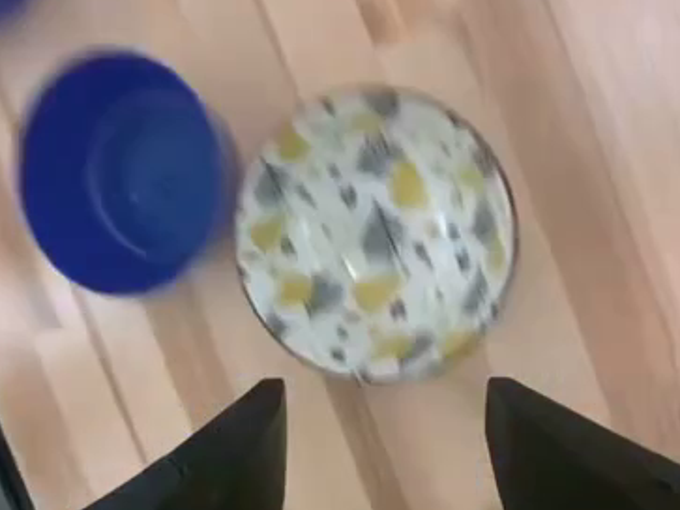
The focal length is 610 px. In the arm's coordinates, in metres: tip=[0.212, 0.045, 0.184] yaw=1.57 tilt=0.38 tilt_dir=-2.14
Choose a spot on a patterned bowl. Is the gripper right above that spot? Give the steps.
Patterned bowl: pixel (373, 216)
Going straight down, the gripper lands at: (481, 271)
Gap right in the image ≈ -0.046 m
Gap up in the image ≈ 0.027 m
Image right, in the arm's axes = (cos(yaw), sin(yaw)) = (cos(1.57), sin(1.57)) = (0.001, 1.000)
Image up, in the arm's axes = (-sin(yaw), cos(yaw)) = (-1.000, 0.001)
Move = gap right × image right + gap up × image up = -0.046 × (0.001, 1.000) + 0.027 × (-1.000, 0.001) = (-0.027, -0.046) m
New position = tip + move = (0.212, 0.045) + (-0.027, -0.046) = (0.185, -0.001) m
Distance to move = √((-0.027)² + (-0.046)²) = 0.053 m
Lined up (within 0.02 m)? 0.053 ≥ 0.02, so no
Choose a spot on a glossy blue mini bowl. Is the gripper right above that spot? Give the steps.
Glossy blue mini bowl: pixel (128, 165)
Going straight down, the gripper lands at: (481, 271)
Gap right in the image ≈ -0.194 m
Gap up in the image ≈ 0.053 m
Image right, in the arm's axes = (cos(yaw), sin(yaw)) = (cos(1.57), sin(1.57)) = (0.001, 1.000)
Image up, in the arm's axes = (-sin(yaw), cos(yaw)) = (-1.000, 0.001)
Move = gap right × image right + gap up × image up = -0.194 × (0.001, 1.000) + 0.053 × (-1.000, 0.001) = (-0.053, -0.194) m
New position = tip + move = (0.212, 0.045) + (-0.053, -0.194) = (0.159, -0.149) m
Distance to move = √((-0.053)² + (-0.194)²) = 0.201 m
Lined up (within 0.02 m)? 0.201 ≥ 0.02, so no
